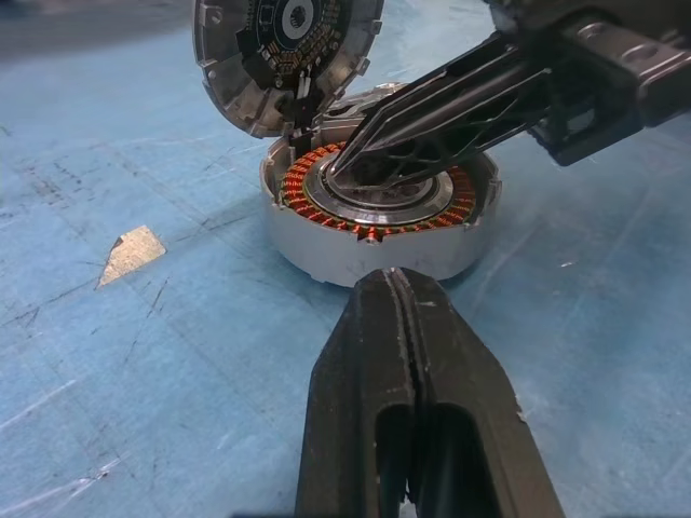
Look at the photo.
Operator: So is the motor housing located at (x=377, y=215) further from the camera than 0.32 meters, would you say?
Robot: Nope
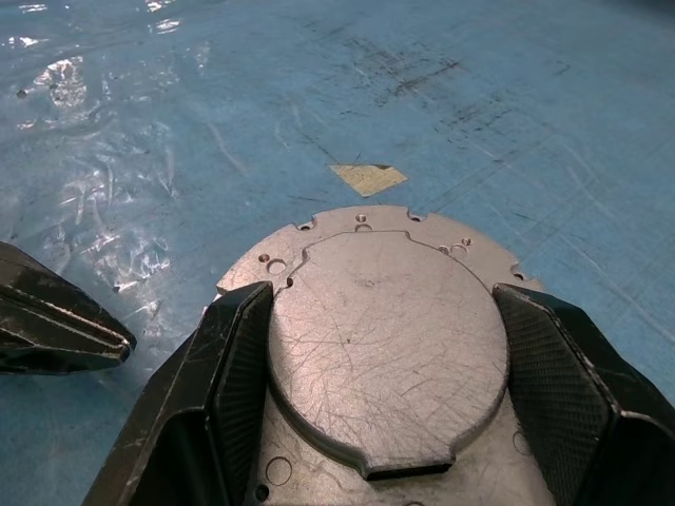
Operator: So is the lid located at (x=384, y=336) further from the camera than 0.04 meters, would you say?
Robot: Yep
